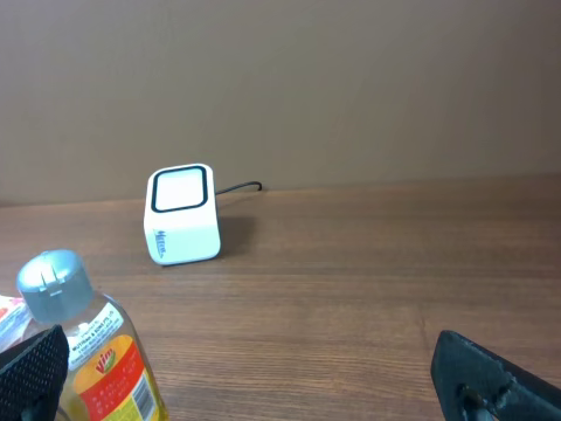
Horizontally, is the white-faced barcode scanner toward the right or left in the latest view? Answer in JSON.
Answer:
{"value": "left"}
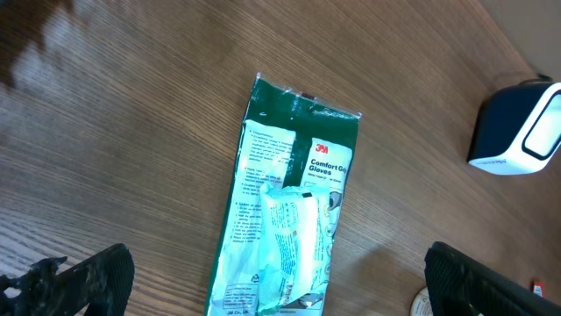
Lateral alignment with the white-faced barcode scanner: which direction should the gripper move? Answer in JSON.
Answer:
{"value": "right"}
